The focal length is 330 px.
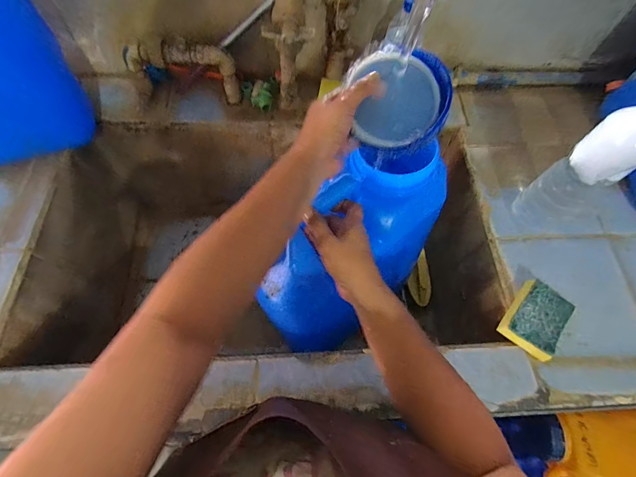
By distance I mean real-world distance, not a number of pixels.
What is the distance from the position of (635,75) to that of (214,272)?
0.80 m

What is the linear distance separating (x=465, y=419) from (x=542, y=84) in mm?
740

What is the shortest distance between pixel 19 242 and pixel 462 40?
85.8 cm

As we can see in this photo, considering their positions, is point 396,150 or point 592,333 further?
point 592,333

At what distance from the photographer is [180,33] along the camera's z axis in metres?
0.61

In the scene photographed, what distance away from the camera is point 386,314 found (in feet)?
1.08

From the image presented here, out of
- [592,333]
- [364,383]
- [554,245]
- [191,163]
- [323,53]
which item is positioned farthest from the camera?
[191,163]

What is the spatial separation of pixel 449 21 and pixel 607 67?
357 millimetres

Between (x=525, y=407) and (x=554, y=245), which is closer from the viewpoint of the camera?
(x=525, y=407)

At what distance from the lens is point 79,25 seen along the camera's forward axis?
573 millimetres

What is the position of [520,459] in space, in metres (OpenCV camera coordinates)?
(0.484, 0.529, 0.787)

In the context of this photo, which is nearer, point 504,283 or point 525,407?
point 525,407

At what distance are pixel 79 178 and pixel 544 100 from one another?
0.95 m

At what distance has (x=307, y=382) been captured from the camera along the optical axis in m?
0.45

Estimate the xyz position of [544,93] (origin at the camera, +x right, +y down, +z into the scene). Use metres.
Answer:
(0.490, -0.313, 0.712)

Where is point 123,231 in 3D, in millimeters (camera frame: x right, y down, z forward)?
(-443, -17, 753)

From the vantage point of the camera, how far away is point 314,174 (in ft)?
1.13

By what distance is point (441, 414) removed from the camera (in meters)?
0.31

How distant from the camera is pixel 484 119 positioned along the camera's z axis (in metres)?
0.69

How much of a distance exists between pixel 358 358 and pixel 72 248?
0.55 metres

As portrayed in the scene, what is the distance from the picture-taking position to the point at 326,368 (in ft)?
1.50

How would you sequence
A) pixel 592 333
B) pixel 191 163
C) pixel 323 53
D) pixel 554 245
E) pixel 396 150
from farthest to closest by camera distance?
pixel 191 163, pixel 323 53, pixel 554 245, pixel 592 333, pixel 396 150

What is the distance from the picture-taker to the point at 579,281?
0.53 metres
